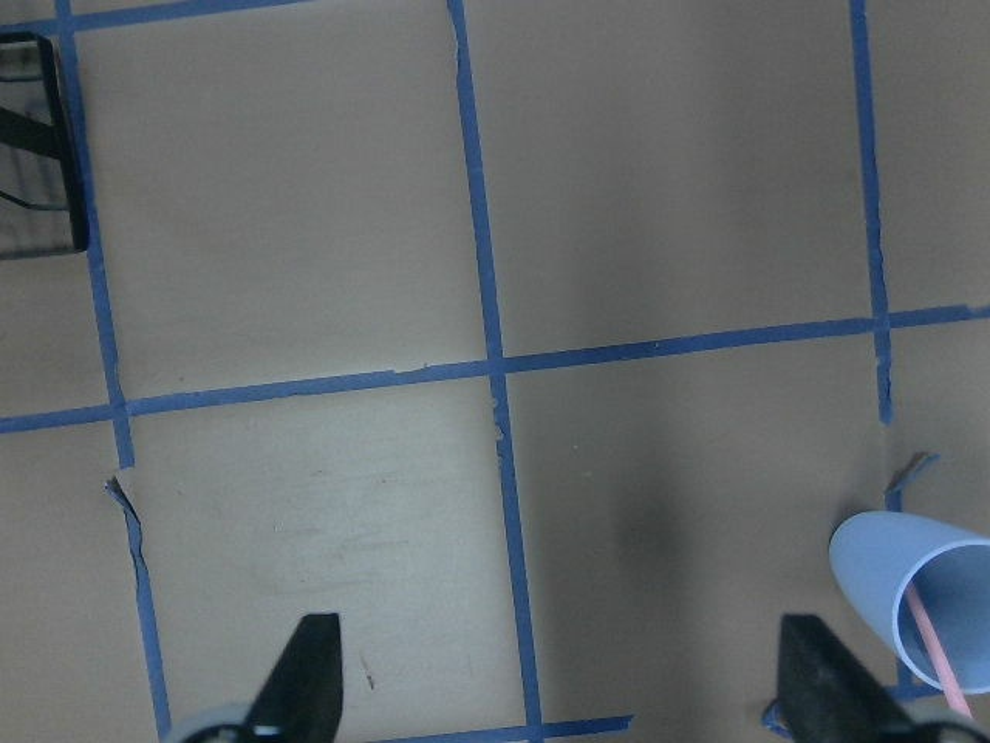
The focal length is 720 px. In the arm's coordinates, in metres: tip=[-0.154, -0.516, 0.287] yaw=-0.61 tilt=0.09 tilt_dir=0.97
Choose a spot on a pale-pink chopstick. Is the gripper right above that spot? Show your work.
Pale-pink chopstick: pixel (947, 677)
Spot straight below the gripper: (523, 455)
Gap right in the picture ≈ 0.208 m
Gap up in the picture ≈ -0.101 m
Picture right, in the arm's axes = (cos(yaw), sin(yaw)) = (cos(-0.61), sin(-0.61)) = (0.820, -0.573)
Picture up, in the arm's axes = (-sin(yaw), cos(yaw)) = (0.573, 0.820)
Move = gap right × picture right + gap up × picture up = 0.208 × (0.820, -0.573) + (-0.101) × (0.573, 0.820) = (0.113, -0.202) m
Target = tip + move = (-0.154, -0.516) + (0.113, -0.202) = (-0.041, -0.718) m
Distance to move = √(0.113² + (-0.202)²) = 0.231 m
Lined up (within 0.02 m)? 0.231 ≥ 0.02, so no
